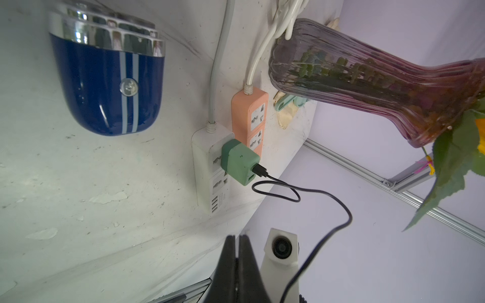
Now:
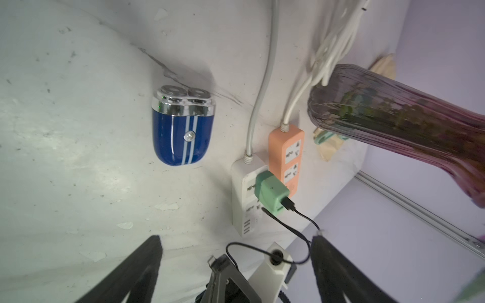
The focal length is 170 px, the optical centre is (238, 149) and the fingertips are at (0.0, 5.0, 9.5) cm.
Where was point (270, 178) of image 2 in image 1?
[238, 146]
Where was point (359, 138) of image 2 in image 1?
[318, 98]
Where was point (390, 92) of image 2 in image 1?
[347, 46]
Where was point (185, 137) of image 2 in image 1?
[122, 88]
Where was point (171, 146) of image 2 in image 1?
[100, 104]
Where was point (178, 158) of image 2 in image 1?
[116, 123]
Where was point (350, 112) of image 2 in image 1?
[309, 71]
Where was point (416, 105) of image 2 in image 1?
[369, 58]
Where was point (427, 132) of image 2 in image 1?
[378, 84]
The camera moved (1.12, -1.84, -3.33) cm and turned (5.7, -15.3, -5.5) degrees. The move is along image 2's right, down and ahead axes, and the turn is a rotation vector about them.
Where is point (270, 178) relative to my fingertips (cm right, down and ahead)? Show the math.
Same point in image 1: (238, 146)
Lens distortion: small
With the camera's turn undone = (238, 146) rotated by (-5.7, 15.3, 5.5) degrees = (284, 165)
Shift in x = 284 - 270 = 14 px
Pixels from centre = 284 - 238 = 46 px
Depth = (focal length * move right - pixels from centre * move ahead) / shift = (170 * 1.12 - 46 * (-3.33)) / 14 = (190.4 - (-153.18)) / 14 = 343.58 / 14 = 24.5 cm
Right of the camera: about 4.5 cm
Down from the camera: about 3.9 cm
From the fingertips = (right, down, depth) - fingertips = (4.5, 3.9, 24.5) - (0.0, 5.0, 9.5) = (4.5, -1.1, 15.0) cm
If I closed now, would that point be between the fingertips? no
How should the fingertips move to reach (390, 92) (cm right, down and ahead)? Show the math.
Same point in image 1: (347, 46)
Lens distortion: small
With the camera's turn undone = (347, 46) rotated by (-5.7, 15.3, 5.5) degrees = (428, 60)
Shift in x = 428 - 390 = 38 px
Pixels from centre = 428 - 238 = 190 px
Depth = (focal length * move right - pixels from centre * move ahead) / shift = (170 * 1.12 - 190 * (-3.33)) / 38 = (190.4 - (-632.7)) / 38 = 823.1 / 38 = 21.7 cm
Right of the camera: about 19.4 cm
Down from the camera: about -6.8 cm
From the fingertips = (right, down, depth) - fingertips = (19.4, -6.8, 21.7) - (0.0, 5.0, 9.5) = (19.4, -11.8, 12.2) cm
If I closed now, would that point be between the fingertips? no
